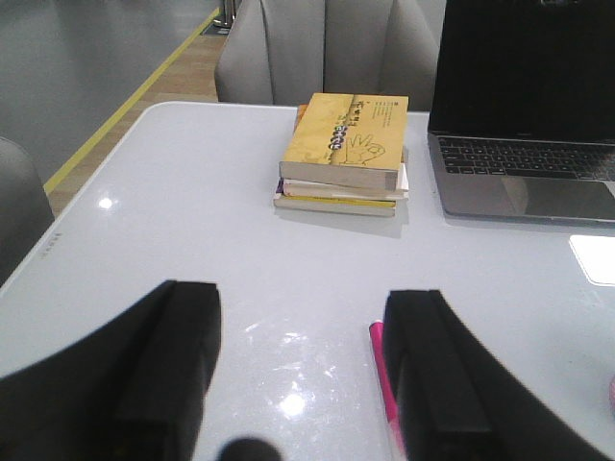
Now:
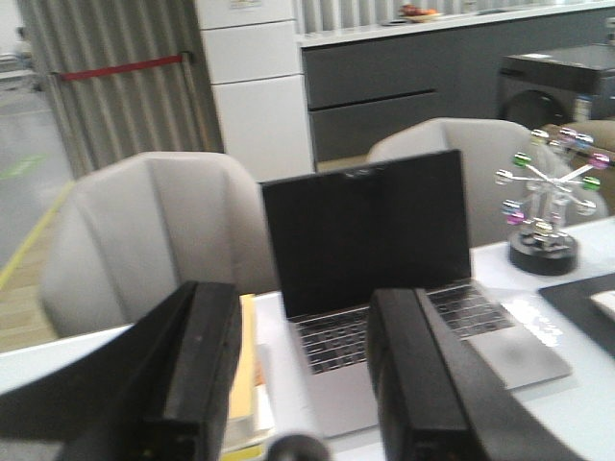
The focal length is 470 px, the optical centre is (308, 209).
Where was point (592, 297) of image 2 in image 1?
out of view
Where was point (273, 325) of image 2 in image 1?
[415, 134]
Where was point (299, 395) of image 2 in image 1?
[430, 184]
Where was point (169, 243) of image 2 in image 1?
[324, 56]
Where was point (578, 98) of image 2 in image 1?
out of view
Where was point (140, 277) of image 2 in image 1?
[294, 80]
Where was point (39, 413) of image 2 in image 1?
on the gripper
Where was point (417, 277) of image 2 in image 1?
[567, 125]
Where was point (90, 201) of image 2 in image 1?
out of view
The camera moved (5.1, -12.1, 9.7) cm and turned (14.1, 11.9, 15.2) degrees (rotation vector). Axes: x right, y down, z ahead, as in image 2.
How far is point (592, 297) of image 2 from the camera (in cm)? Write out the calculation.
In image 1: out of view, so can't triangulate
Depth: about 65.1 cm
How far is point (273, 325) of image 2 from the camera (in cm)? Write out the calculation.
In image 1: (415, 134)
Lens distortion: small
Without the rotation = (415, 134) rotated by (-14.1, -11.9, -15.2) degrees = (308, 238)
Parallax in y = 238 - 325 = -87 px
Pixels from centre = 238 - 209 = 29 px
Depth = (focal length * move down - pixels from centre * move ahead) / parallax = (470 * (-12.1) - 29 * 9.7) / (-87) = (-5687 - 281.3) / (-87) = -5968.3 / (-87) = 68.6 cm
